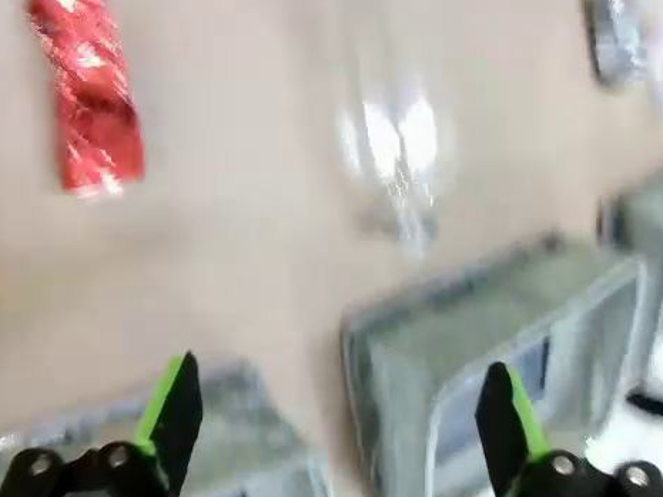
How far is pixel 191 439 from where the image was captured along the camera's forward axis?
0.13m

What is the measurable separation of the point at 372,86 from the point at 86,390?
309 millimetres

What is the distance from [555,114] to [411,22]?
0.653ft

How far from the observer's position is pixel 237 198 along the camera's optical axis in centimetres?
35.2

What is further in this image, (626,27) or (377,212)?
(626,27)

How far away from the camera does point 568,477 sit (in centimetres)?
9.1

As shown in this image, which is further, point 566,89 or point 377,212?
point 566,89

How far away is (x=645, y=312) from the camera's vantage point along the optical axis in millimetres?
524

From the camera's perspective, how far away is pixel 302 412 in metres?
0.41

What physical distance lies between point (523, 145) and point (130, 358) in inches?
15.57

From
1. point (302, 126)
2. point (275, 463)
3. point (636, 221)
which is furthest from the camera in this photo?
point (636, 221)

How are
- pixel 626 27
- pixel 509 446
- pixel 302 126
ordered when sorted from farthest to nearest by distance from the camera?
pixel 626 27 → pixel 302 126 → pixel 509 446

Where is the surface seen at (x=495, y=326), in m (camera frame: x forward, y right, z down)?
(0.373, 0.123, 0.059)

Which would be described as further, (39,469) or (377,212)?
(377,212)

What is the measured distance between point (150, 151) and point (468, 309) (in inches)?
10.54

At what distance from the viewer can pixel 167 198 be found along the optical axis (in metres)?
0.33

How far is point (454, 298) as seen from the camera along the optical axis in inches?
16.91

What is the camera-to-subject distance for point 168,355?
0.35 meters

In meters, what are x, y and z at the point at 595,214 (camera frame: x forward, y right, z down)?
(0.552, 0.309, -0.040)

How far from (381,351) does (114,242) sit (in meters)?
0.20

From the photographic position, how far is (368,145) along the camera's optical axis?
39.2 centimetres

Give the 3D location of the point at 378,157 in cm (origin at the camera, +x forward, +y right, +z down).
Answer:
(39.8, 3.7, -7.1)

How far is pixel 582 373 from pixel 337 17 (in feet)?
1.50
